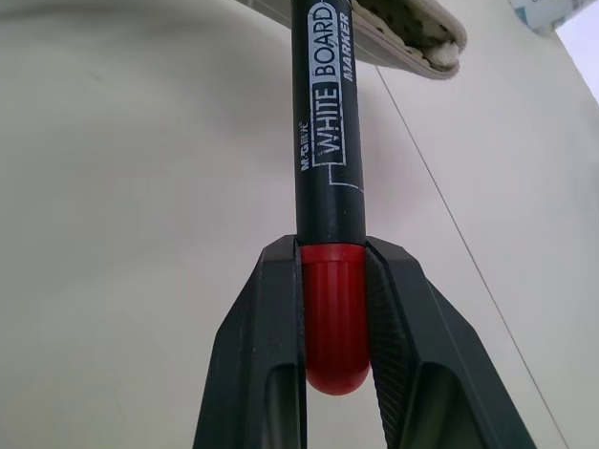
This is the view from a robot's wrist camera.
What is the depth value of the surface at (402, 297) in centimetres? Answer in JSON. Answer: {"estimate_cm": 6.8}
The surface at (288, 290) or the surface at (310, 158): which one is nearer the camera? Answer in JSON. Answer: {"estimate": "surface at (288, 290)"}
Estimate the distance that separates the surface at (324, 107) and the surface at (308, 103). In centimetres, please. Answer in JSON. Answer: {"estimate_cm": 0.4}
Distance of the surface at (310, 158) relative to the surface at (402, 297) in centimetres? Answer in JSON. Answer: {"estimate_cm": 4.0}
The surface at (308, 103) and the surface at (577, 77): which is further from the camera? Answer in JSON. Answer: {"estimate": "surface at (577, 77)"}
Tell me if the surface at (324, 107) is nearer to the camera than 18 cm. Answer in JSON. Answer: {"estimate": true}
